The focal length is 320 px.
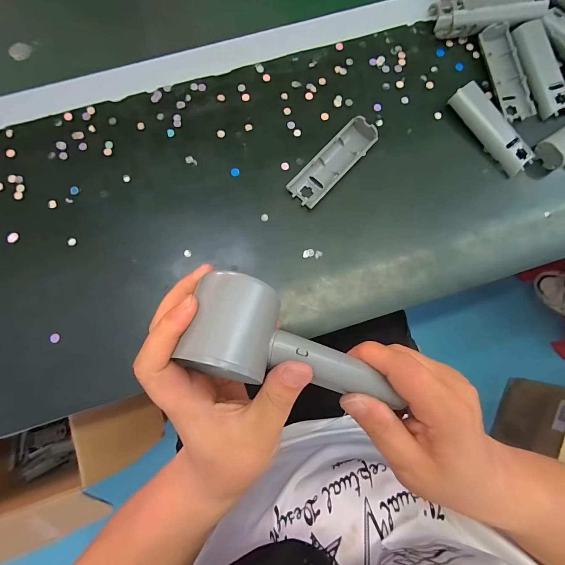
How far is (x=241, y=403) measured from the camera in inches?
7.88

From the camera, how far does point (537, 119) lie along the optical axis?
1.149 ft

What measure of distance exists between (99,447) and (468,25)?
2.774 feet

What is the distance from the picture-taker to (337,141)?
1.079 ft

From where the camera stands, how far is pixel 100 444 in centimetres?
60.2

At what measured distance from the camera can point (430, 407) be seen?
19.0cm

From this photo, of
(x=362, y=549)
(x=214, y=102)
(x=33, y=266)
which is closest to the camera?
(x=362, y=549)

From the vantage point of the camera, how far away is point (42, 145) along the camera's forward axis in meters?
0.327

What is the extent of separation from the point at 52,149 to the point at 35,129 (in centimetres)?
3.2

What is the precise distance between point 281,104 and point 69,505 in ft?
3.088

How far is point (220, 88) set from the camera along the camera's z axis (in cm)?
34.3

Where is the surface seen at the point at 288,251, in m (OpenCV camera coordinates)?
(0.006, -0.031, 0.314)

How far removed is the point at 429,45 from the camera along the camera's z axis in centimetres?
36.0

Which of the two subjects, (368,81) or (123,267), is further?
(368,81)

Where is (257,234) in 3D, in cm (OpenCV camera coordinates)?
(-2.5, -4.8, 31.8)

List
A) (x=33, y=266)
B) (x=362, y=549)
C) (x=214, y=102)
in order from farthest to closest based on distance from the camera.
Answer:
(x=214, y=102) > (x=33, y=266) > (x=362, y=549)

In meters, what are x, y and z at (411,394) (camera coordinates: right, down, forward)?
(0.079, 0.069, 0.195)

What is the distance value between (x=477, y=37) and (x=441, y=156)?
148 mm

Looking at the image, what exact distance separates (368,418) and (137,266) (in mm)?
246

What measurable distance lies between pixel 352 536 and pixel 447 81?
46.3 centimetres

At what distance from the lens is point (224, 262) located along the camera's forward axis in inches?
12.26

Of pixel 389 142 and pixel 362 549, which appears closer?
pixel 362 549

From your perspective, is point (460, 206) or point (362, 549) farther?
point (460, 206)
